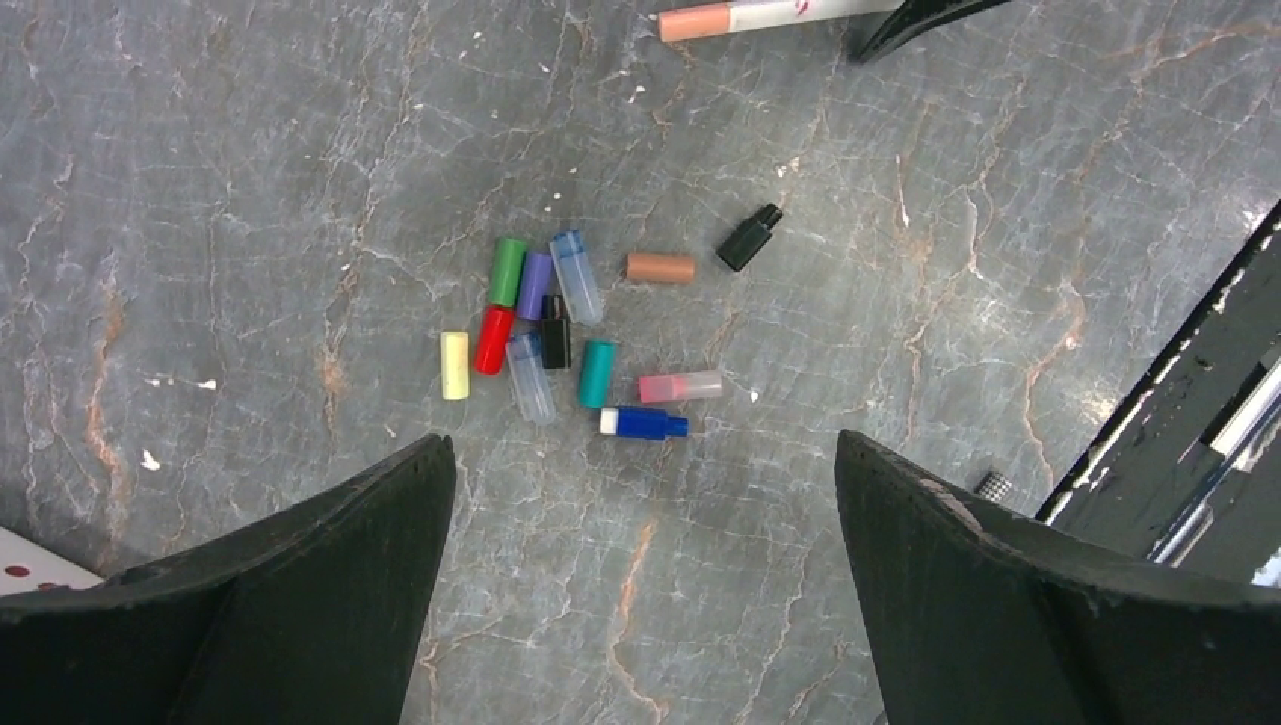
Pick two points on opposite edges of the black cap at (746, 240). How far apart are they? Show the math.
Actual size ≈ 3.4 cm
Edges: (726, 261), (778, 209)
Apparent size = √((778 − 726)² + (261 − 209)²) = 74 px
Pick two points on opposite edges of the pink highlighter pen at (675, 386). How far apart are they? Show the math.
Actual size ≈ 3.9 cm
Edges: (639, 390), (721, 383)
Apparent size = √((721 − 639)² + (390 − 383)²) = 82 px
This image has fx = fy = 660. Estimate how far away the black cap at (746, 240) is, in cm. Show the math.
Distance from the camera = focal length × actual size / apparent size = 660 × 3.4 / 74 = 30.3 cm
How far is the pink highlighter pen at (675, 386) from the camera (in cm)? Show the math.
Distance from the camera = focal length × actual size / apparent size = 660 × 3.9 / 82 = 31.4 cm
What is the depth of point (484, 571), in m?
0.323
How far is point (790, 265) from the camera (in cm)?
30.9
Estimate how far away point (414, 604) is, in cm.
12.2
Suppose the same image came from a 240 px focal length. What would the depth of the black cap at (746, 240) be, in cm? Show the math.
Distance from the camera = focal length × actual size / apparent size = 240 × 3.4 / 74 = 11.0 cm
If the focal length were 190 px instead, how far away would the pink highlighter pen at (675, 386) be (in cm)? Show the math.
Distance from the camera = focal length × actual size / apparent size = 190 × 3.9 / 82 = 9.0 cm
